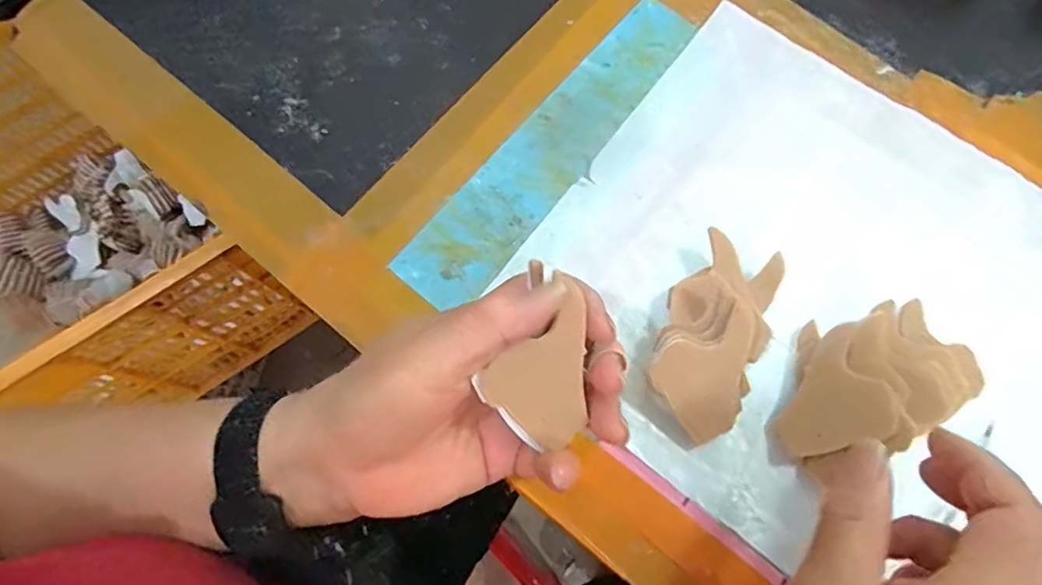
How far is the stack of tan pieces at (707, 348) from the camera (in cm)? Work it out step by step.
Edges: (774, 254), (698, 445)
Actual span ≈ 10.8 cm
Apparent span = √((774 − 698)² + (445 − 254)²) = 206 px
Focal length ≈ 590 px
Depth = focal length × actual span ÷ apparent span = 590 × 10.8 ÷ 206 = 30.9 cm
